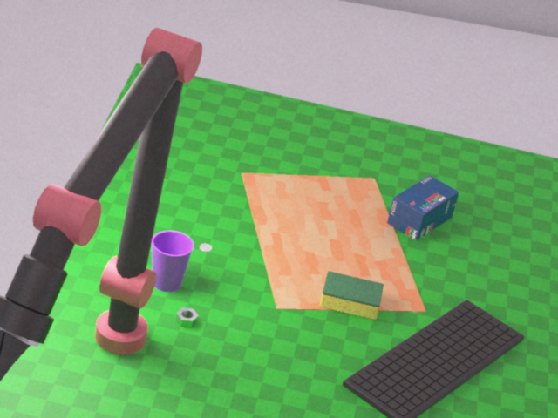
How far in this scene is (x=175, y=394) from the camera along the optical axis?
7.875 ft

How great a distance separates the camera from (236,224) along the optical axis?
281.2 centimetres

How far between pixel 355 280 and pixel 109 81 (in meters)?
2.409

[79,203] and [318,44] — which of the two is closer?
[79,203]

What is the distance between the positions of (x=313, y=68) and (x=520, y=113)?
739 mm

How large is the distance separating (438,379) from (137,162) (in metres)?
0.643

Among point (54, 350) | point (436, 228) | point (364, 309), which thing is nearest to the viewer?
point (54, 350)

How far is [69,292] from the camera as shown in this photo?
256.7 centimetres

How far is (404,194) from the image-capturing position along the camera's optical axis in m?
2.870

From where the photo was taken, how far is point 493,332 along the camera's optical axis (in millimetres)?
2642

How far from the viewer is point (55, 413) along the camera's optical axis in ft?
7.610

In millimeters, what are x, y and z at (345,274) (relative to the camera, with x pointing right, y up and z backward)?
(120, -118, -2677)

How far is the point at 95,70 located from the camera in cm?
495.2

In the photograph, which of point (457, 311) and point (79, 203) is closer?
point (79, 203)

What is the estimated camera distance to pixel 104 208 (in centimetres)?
278.4

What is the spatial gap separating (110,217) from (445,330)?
654 mm

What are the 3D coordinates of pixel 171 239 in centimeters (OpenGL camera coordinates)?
(-18.9, -5.4, -261.6)
